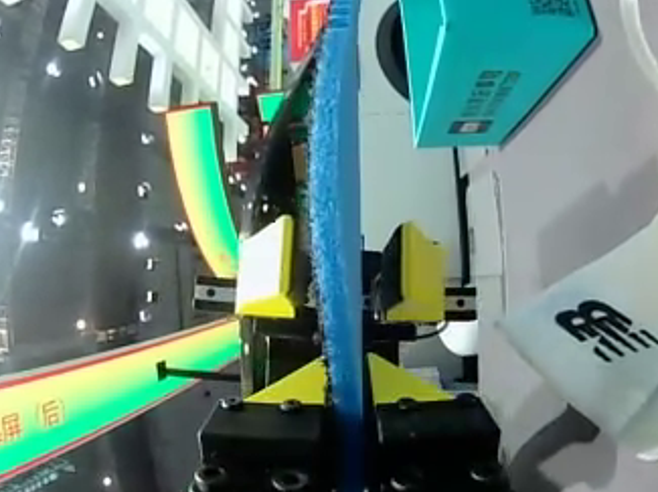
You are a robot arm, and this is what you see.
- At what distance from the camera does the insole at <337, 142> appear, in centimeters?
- 8.9 centimeters, roughly.
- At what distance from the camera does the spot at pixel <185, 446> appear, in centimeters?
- 625.6 centimeters, roughly.
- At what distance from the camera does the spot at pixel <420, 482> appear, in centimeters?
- 6.8 centimeters, roughly.
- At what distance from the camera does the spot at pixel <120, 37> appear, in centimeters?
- 539.5 centimeters, roughly.
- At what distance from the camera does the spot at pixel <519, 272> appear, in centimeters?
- 58.9 centimeters, roughly.
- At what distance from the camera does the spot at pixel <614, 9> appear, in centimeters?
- 24.3 centimeters, roughly.
